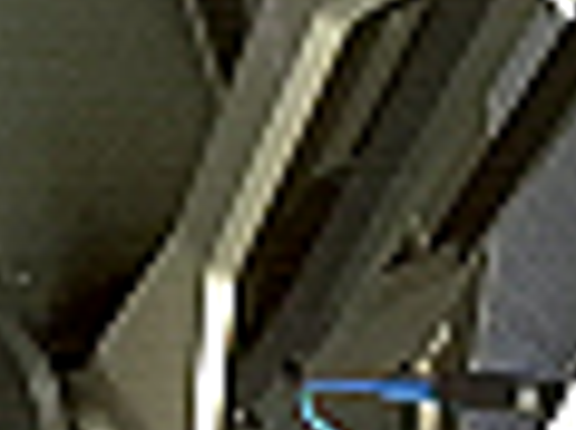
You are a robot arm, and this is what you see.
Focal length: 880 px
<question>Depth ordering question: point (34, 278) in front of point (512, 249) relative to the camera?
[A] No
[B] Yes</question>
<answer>B</answer>
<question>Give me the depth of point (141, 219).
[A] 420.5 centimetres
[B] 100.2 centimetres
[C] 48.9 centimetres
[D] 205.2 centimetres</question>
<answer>C</answer>
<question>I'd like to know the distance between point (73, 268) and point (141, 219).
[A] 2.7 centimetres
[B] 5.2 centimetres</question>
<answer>B</answer>
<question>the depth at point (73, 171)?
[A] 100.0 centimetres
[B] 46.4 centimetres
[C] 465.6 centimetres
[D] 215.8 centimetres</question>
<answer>B</answer>
